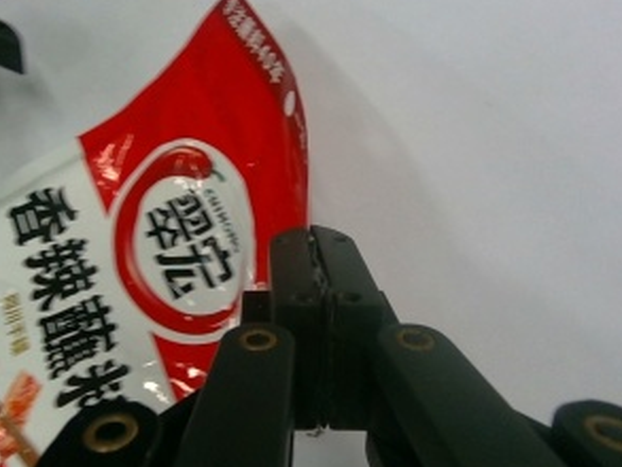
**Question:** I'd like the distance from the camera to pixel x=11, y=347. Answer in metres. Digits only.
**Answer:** 0.157

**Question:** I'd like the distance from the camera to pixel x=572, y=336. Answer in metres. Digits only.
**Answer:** 0.144

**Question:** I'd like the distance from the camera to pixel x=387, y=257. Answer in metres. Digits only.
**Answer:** 0.163

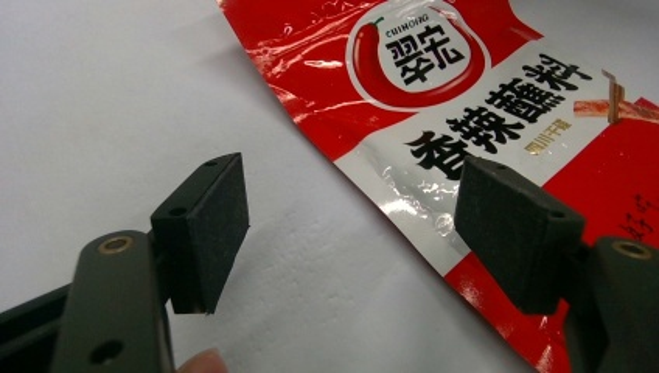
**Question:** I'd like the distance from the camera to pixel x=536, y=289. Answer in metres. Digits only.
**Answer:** 0.071

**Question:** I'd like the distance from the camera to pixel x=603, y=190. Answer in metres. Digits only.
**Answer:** 0.118

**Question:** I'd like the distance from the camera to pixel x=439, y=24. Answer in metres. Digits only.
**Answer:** 0.179

